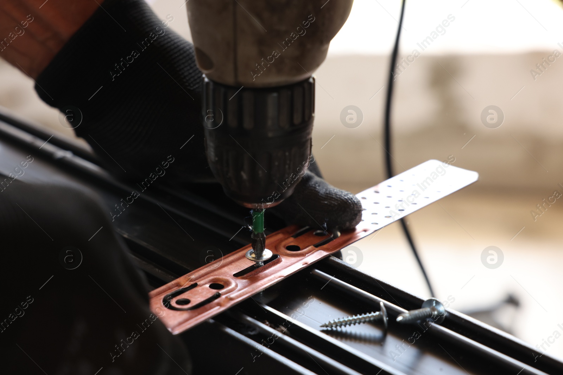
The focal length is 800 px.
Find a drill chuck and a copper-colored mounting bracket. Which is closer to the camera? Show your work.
Drill chuck: pixel (259, 139), depth ≈ 25.2 cm
Copper-colored mounting bracket: pixel (298, 248), depth ≈ 31.5 cm
Comparison: 25.2 < 31.5
Closer: drill chuck
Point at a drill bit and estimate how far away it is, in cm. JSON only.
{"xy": [258, 239], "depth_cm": 29.8}
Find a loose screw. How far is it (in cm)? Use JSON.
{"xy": [359, 318], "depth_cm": 27.6}
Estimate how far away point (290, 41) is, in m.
0.235
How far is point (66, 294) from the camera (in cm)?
21.2
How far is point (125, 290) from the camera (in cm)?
21.7
